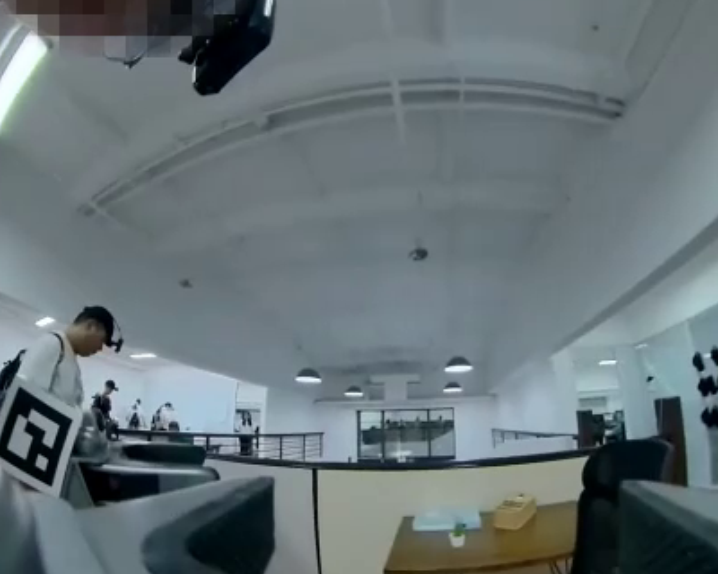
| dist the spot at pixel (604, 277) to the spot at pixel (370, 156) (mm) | 2426 |
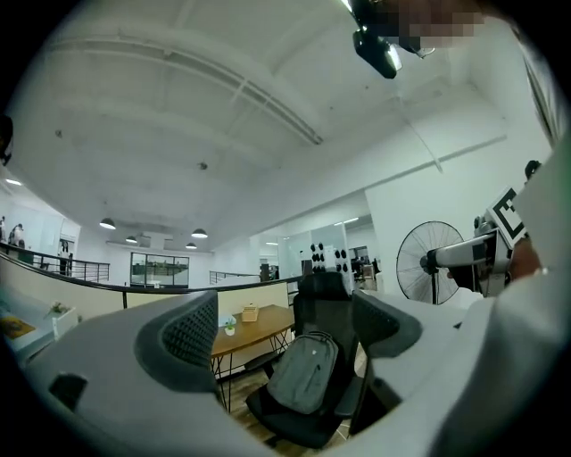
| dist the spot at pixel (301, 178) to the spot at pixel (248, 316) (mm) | 2447 |
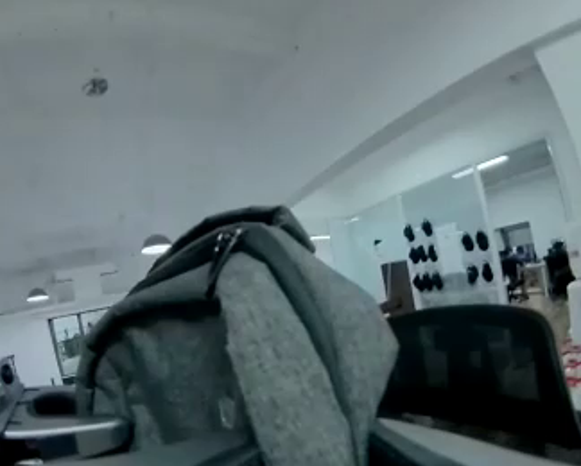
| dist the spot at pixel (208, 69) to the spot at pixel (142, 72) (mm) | 663 |
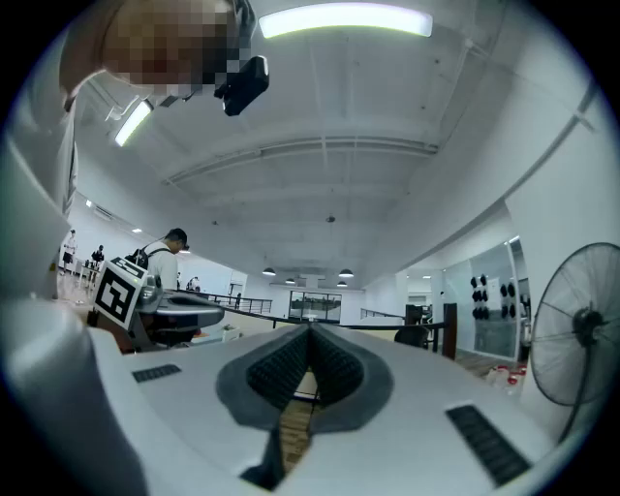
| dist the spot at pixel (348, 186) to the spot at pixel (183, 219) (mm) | 4166 |
